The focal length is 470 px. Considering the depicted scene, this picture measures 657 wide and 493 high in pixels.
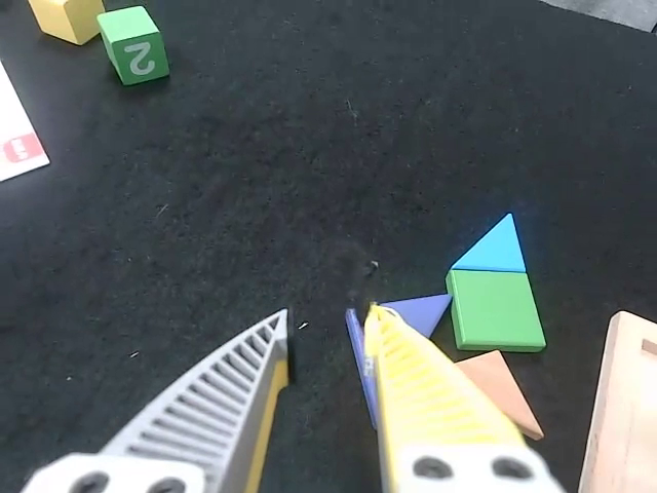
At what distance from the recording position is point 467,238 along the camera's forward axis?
0.221 meters

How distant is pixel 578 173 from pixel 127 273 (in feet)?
0.756

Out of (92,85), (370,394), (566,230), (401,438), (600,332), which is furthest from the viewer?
(92,85)

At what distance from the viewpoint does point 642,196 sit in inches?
9.55

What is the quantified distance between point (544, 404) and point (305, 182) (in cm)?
14.2

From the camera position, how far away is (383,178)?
0.785ft

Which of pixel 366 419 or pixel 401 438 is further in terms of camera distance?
pixel 366 419

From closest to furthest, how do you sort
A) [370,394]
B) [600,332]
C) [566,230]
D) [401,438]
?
[401,438], [370,394], [600,332], [566,230]

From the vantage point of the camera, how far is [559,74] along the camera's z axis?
0.969 ft

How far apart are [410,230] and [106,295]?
13.7 cm

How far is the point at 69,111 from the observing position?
25.2 centimetres

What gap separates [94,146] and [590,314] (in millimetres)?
248

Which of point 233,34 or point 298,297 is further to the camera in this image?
point 233,34

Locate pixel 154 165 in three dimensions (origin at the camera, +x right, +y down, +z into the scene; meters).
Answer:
(-0.082, -0.037, 0.234)

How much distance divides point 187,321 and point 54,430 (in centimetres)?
5.8

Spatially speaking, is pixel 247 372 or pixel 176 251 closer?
pixel 247 372

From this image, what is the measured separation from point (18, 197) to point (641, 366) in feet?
0.922

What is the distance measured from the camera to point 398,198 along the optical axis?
232 mm

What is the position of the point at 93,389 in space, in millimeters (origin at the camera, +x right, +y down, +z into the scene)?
(-83, 55, 174)

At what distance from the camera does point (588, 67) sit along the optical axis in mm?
301

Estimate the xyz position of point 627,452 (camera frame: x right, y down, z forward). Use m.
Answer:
(0.114, 0.078, 0.170)

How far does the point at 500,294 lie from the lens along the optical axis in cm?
19.7

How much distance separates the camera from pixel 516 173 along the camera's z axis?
24.6 centimetres
